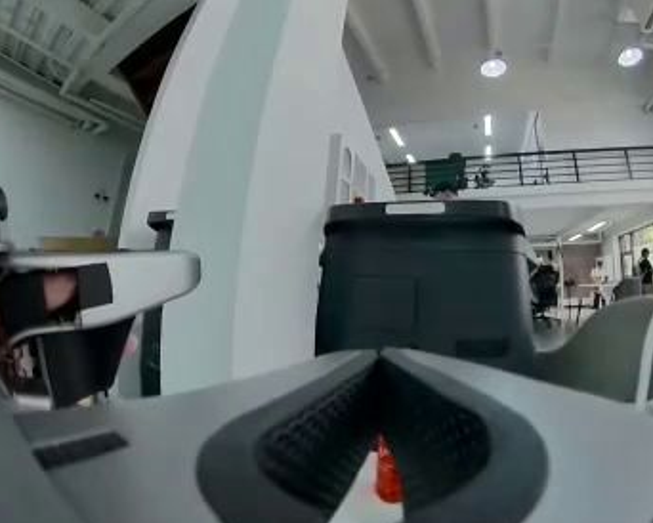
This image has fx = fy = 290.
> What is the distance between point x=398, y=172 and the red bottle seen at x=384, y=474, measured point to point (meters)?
approximately 5.93 metres
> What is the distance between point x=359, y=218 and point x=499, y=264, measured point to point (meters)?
approximately 0.32 metres
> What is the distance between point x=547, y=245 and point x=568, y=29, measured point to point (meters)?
approximately 4.24 metres
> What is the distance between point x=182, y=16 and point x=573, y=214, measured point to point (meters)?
approximately 6.47 metres
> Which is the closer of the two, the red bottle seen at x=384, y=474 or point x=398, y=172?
the red bottle seen at x=384, y=474
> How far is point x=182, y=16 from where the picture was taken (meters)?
approximately 1.42 metres
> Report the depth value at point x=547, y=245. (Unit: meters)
approximately 4.86 metres
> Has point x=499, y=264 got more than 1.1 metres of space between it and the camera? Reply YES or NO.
NO
